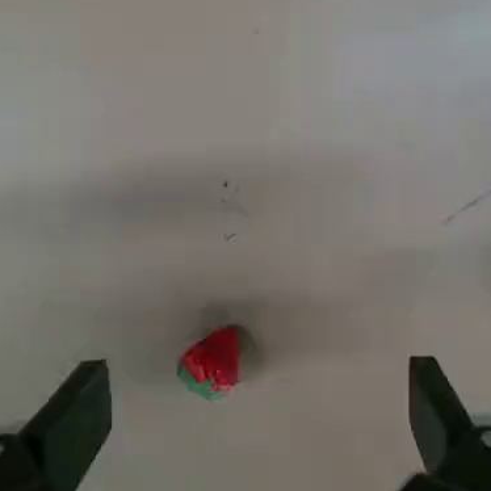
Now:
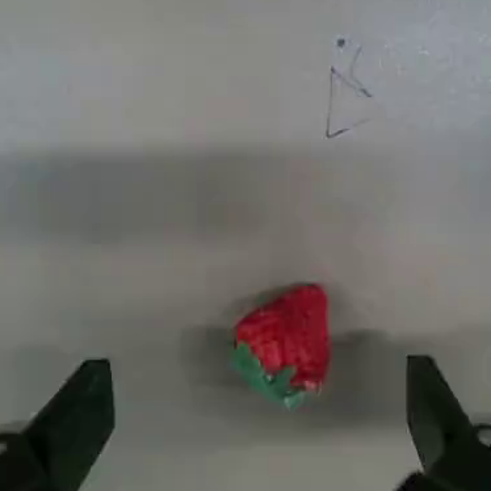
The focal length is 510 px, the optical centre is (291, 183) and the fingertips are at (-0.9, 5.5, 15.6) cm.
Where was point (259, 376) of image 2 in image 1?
[194, 384]
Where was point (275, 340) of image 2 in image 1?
[203, 363]
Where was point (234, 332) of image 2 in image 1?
[179, 360]
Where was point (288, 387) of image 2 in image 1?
[212, 391]
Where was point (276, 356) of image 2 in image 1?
[203, 373]
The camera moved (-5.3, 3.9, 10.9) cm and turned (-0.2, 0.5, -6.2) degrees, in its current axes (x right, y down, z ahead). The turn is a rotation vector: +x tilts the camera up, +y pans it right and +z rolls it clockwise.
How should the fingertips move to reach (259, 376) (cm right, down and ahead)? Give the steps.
Match in image 1: (194, 384)
Lens distortion: small
Without the rotation = (194, 384) rotated by (0.2, -0.5, 6.2) degrees = (168, 370)
Parallax in x = 168 - 259 = -91 px
Pixels from centre = 168 - 291 = -123 px
Depth = (focal length * move right - pixels from centre * move ahead) / parallax = (510 * (-5.3) - (-123) * 10.9) / (-91) = (-2703 - (-1340.7)) / (-91) = -1362.3 / (-91) = 15.0 cm
Right of the camera = (x - centre x) * depth / focal length = (259 - 291) * 15.0 / 510 = -0.9 cm
Down from the camera = (y - centre y) * depth / focal length = (376 - 183) * 15.0 / 510 = 5.7 cm
From the fingertips = (right, down, depth) - fingertips = (-0.9, 5.7, 15.0) - (-0.9, 5.5, 15.6) = (0.0, 0.2, -0.6) cm
Is that point where the fingertips would close? yes
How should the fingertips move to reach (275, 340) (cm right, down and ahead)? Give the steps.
Match in image 1: (203, 363)
Lens distortion: small
Without the rotation = (203, 363) rotated by (0.2, -0.5, 6.2) degrees = (180, 351)
Parallax in x = 180 - 275 = -95 px
Pixels from centre = 180 - 291 = -111 px
Depth = (focal length * move right - pixels from centre * move ahead) / parallax = (510 * (-5.3) - (-111) * 10.9) / (-95) = (-2703 - (-1209.9)) / (-95) = -1493.1 / (-95) = 15.7 cm
Right of the camera = (x - centre x) * depth / focal length = (275 - 291) * 15.7 / 510 = -0.5 cm
Down from the camera = (y - centre y) * depth / focal length = (340 - 183) * 15.7 / 510 = 4.8 cm
From the fingertips = (right, down, depth) - fingertips = (-0.5, 4.8, 15.7) - (-0.9, 5.5, 15.6) = (0.4, -0.7, 0.1) cm
Is that point where the fingertips would close? yes
